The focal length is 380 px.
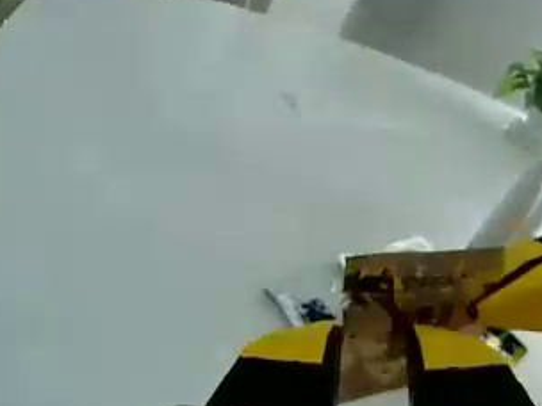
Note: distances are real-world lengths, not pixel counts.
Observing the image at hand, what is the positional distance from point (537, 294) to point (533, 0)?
2714 millimetres

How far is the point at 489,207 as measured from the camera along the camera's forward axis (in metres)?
0.482

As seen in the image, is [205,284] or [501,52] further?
[501,52]

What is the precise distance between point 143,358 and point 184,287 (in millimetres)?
59

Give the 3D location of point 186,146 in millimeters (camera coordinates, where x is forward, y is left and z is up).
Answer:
(353, 82, 51)

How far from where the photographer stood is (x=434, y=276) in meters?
0.124

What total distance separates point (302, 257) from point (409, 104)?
607 mm

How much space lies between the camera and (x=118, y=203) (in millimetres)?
267

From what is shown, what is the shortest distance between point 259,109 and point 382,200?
194mm

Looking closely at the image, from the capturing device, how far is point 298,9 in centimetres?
242.7

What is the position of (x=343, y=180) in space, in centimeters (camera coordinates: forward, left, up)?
(40.4, -7.8, 2.4)

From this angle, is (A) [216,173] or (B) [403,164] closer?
(A) [216,173]

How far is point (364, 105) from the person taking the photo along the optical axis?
64.1 centimetres

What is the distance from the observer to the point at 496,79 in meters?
2.127

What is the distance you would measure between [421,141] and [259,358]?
59.1cm

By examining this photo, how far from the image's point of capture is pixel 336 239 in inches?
12.62

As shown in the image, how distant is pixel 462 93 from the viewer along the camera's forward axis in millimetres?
1195

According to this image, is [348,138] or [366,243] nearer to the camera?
[366,243]

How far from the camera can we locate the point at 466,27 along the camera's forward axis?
2.263 m

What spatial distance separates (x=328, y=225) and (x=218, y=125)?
166 millimetres

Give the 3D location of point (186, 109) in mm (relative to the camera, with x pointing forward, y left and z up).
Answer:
(406, 98, 100)

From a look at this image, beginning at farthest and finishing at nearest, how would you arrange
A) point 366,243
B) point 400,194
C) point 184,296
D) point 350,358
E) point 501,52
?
point 501,52 > point 400,194 > point 366,243 > point 184,296 > point 350,358

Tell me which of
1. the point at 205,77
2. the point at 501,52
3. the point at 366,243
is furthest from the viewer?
the point at 501,52
